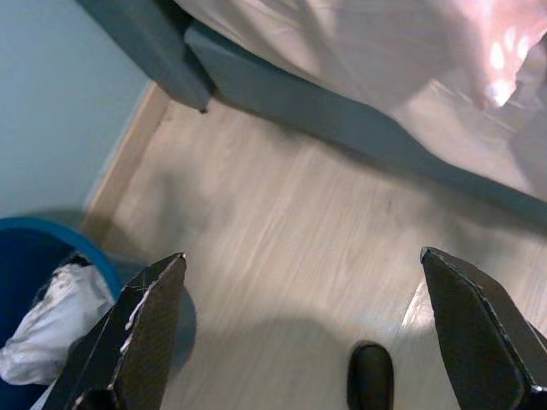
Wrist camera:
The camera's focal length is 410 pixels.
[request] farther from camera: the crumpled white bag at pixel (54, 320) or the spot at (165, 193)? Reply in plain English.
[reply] Of the crumpled white bag at pixel (54, 320) and the spot at (165, 193), the more remote from the camera is the spot at (165, 193).
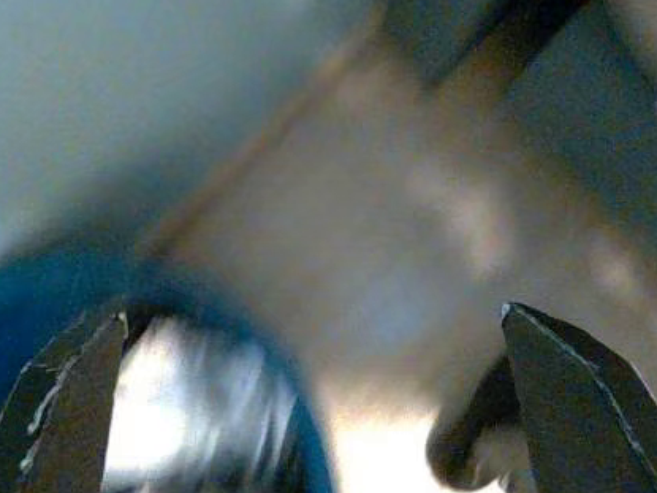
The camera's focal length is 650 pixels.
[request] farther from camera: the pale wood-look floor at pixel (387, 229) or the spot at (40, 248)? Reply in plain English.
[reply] Of the pale wood-look floor at pixel (387, 229) and the spot at (40, 248), the more remote from the camera is the pale wood-look floor at pixel (387, 229).
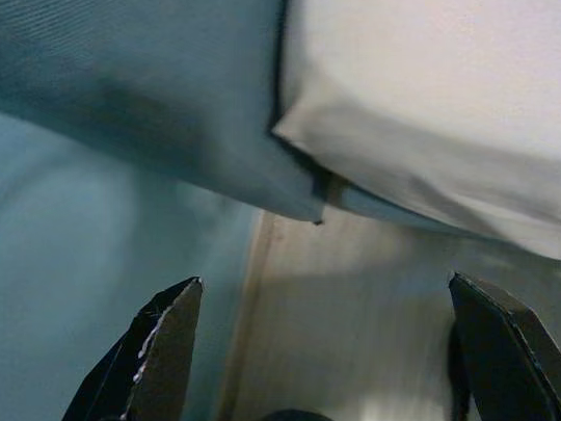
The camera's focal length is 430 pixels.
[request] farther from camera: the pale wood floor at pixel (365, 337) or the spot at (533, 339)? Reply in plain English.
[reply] Of the pale wood floor at pixel (365, 337) and the spot at (533, 339), the more remote from the camera is the pale wood floor at pixel (365, 337).
